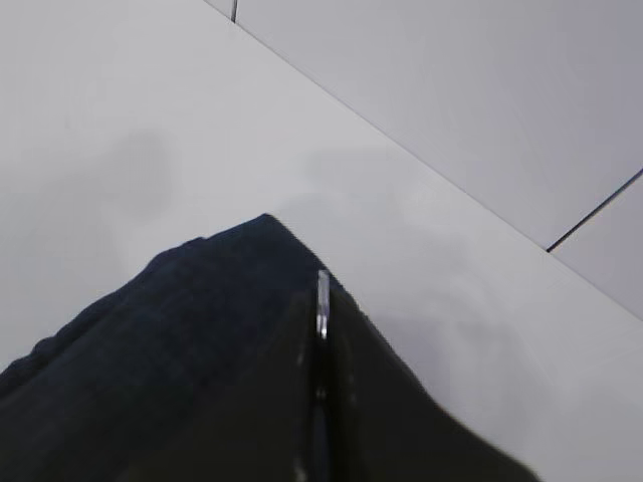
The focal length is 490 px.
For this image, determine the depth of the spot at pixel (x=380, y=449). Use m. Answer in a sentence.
The camera sees the spot at pixel (x=380, y=449) at a depth of 0.061 m.
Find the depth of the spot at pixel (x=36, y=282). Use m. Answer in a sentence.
In camera coordinates, the spot at pixel (x=36, y=282) has a depth of 0.328 m.
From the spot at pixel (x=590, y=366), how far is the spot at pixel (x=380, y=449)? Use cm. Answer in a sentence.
A straight line from the spot at pixel (x=590, y=366) to the spot at pixel (x=380, y=449) would be 39.7 cm long.
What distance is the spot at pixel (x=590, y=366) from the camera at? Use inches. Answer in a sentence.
From the viewpoint of this photo, the spot at pixel (x=590, y=366) is 15.4 in away.
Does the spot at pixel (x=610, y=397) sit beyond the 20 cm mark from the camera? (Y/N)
Y
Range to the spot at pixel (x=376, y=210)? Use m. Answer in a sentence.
The spot at pixel (x=376, y=210) sits 0.431 m from the camera.
